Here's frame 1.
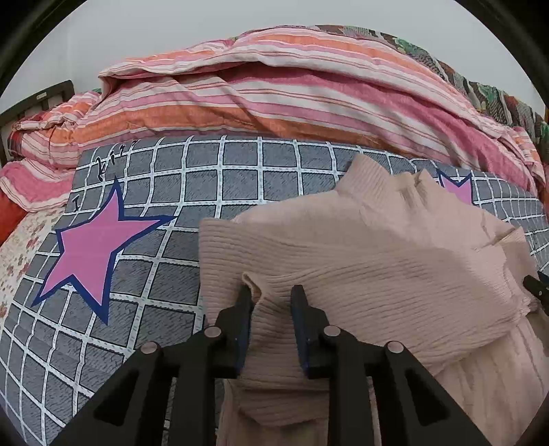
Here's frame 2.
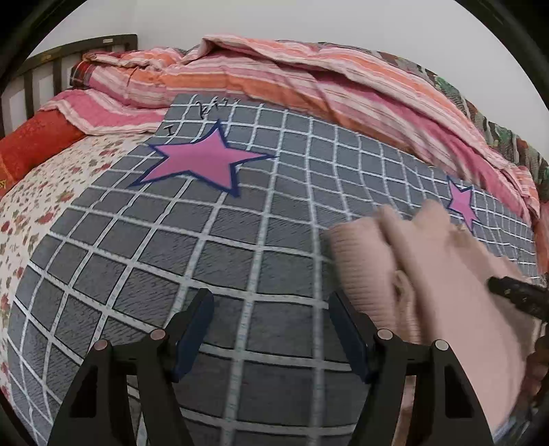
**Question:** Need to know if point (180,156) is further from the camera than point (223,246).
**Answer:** yes

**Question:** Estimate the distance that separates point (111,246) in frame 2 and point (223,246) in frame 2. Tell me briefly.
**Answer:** Just about 9.1 centimeters.

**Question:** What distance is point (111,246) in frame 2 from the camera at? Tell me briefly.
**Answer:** Estimated at 12.8 centimeters.

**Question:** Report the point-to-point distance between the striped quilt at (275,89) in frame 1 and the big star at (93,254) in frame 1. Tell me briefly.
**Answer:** Looks like 27.9 centimeters.

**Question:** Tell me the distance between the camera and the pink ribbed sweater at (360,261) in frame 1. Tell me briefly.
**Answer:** 13.9 centimeters from the camera.

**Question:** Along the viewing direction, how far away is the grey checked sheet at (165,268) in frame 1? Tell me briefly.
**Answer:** Around 14.9 centimeters.

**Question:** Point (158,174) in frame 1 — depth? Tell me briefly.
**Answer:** Approximately 21.4 centimeters.

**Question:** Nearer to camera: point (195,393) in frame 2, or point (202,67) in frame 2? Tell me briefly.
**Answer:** Going with point (195,393) in frame 2.

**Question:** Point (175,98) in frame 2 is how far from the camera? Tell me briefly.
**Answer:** Depth: 30.4 centimeters.

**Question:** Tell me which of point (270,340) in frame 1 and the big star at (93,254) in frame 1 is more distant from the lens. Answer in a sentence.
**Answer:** The big star at (93,254) in frame 1 is the farther one.

